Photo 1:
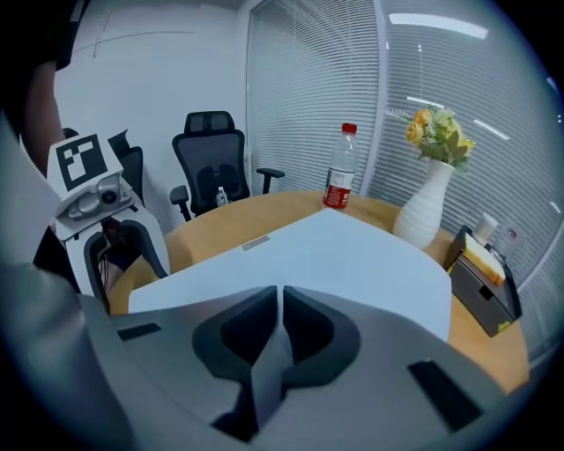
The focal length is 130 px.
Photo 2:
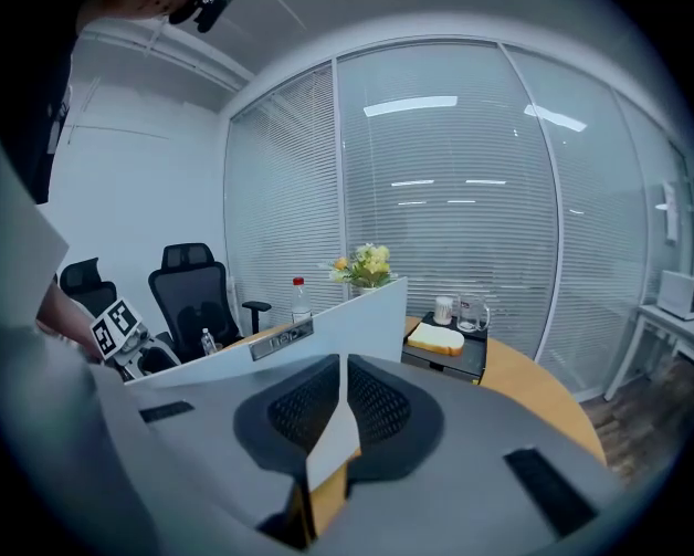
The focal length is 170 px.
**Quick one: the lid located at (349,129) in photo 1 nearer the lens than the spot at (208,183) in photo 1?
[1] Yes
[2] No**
1

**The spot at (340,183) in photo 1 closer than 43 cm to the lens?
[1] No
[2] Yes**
2

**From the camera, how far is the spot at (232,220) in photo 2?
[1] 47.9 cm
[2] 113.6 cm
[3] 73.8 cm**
2

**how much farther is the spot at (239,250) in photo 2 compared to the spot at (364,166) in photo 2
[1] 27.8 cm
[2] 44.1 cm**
2

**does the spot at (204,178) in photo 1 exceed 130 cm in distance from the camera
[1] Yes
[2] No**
2

